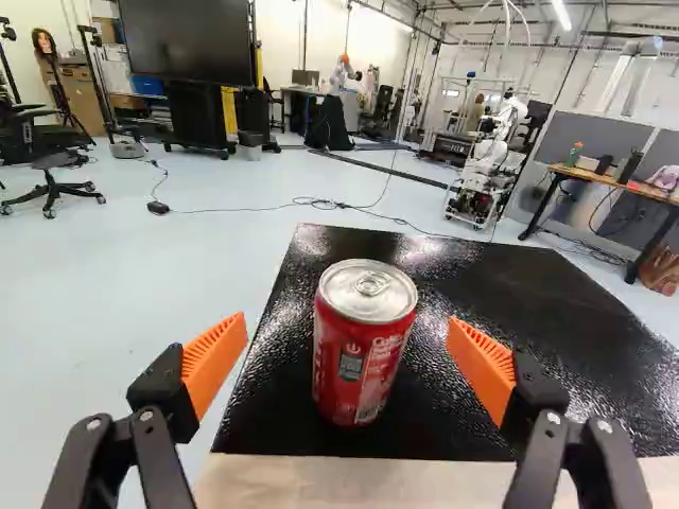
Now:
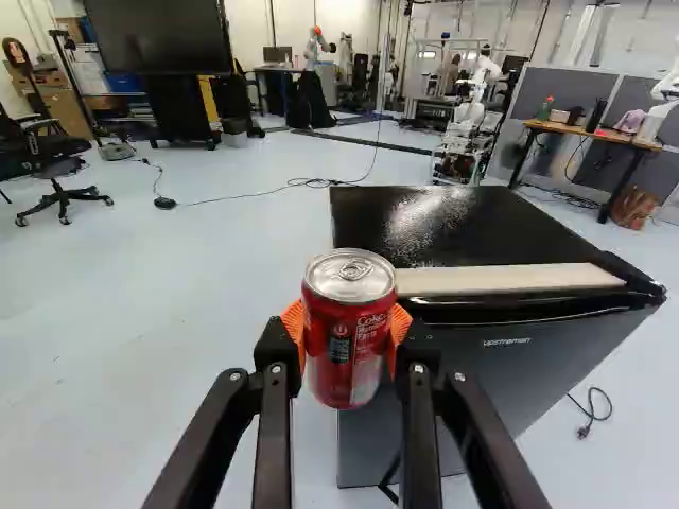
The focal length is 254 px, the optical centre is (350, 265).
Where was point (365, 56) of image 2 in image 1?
[390, 88]
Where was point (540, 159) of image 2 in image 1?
[563, 206]
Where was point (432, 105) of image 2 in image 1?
[451, 140]
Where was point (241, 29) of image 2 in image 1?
[273, 50]
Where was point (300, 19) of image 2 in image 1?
[331, 47]
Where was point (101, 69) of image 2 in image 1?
[128, 70]
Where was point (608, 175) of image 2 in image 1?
[638, 231]
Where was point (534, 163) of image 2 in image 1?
[556, 210]
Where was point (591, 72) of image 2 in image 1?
[625, 122]
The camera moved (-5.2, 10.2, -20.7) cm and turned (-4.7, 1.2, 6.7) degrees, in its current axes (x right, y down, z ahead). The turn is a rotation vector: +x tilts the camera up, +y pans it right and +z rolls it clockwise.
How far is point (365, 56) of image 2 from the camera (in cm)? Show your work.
In image 1: (390, 88)
Lens distortion: small
Without the rotation = (390, 88) rotated by (4.7, -1.2, -6.7) degrees = (364, 52)
Shift in y = 52 - 56 = -4 px, too small to triangulate
Estimated depth ≈ 686.8 cm
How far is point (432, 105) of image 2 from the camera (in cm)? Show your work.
In image 1: (451, 140)
Lens distortion: small
Without the rotation = (451, 140) rotated by (4.7, -1.2, -6.7) degrees = (432, 103)
Shift in y = 103 - 105 = -2 px, too small to triangulate
Estimated depth ≈ 534.1 cm
